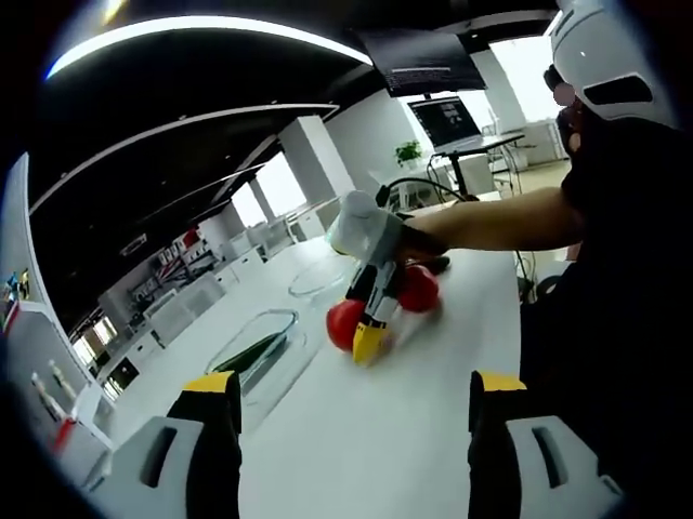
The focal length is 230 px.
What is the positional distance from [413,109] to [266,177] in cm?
554.5

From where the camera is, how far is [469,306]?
286 millimetres

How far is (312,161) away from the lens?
3965mm

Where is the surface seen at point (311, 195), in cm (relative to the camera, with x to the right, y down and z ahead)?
(-87.8, -139.1, 447.0)

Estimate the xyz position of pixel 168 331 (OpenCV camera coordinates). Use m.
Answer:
(-0.909, 0.332, 0.807)

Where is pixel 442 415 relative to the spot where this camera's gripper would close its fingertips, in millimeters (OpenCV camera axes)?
(86, 94, 46)

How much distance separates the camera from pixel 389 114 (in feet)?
12.703

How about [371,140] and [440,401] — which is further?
[371,140]

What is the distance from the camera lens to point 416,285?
1.039ft

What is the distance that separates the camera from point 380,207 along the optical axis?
10.59 inches

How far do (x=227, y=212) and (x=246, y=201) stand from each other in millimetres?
625

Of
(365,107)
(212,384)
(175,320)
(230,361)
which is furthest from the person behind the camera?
(365,107)

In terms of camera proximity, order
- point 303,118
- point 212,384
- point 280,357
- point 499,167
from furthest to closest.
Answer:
1. point 303,118
2. point 499,167
3. point 280,357
4. point 212,384

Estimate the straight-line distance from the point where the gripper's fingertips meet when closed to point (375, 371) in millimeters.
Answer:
166

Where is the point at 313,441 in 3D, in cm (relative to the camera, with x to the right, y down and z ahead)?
(-4.6, 19.9, 19.5)

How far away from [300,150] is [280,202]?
1.929 meters

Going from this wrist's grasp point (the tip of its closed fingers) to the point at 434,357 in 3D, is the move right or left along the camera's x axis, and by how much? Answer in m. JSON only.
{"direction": "right", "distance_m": 0.097}

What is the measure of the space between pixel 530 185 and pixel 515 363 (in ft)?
11.575

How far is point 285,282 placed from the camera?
756 mm

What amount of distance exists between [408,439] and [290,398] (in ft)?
0.591

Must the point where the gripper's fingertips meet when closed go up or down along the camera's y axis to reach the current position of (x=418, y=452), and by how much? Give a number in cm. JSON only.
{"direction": "down", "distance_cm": 11.8}

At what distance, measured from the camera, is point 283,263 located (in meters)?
1.049

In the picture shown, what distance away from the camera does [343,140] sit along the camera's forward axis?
461.1 centimetres

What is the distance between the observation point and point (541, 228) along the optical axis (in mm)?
231

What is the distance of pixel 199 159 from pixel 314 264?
4.119 meters

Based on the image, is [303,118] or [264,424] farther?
[303,118]

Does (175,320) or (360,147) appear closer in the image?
(175,320)
